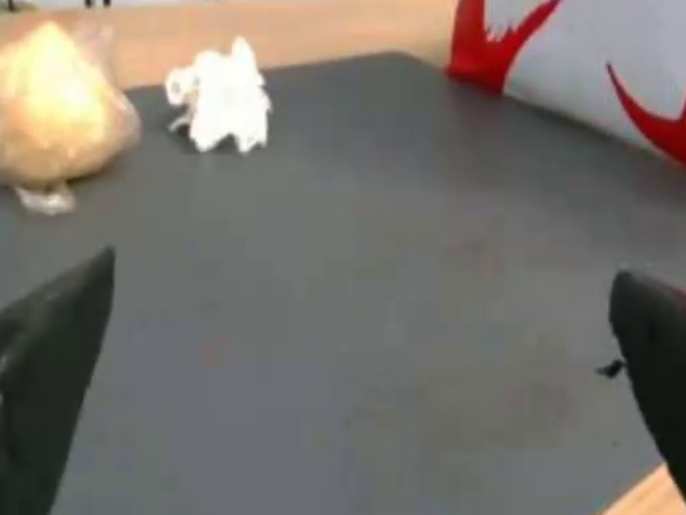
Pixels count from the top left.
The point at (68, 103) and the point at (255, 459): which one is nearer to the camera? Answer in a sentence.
Between the point at (68, 103) and the point at (255, 459), the one that comes first in depth is the point at (255, 459).

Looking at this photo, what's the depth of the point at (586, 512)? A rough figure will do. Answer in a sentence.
Along the camera's viewing axis, the point at (586, 512) is 20 cm out.

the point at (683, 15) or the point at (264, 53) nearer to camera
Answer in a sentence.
For the point at (683, 15) versus the point at (264, 53), closer to the camera is the point at (683, 15).

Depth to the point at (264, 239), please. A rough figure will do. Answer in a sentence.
As far as I can tell, the point at (264, 239) is 31 cm from the camera.

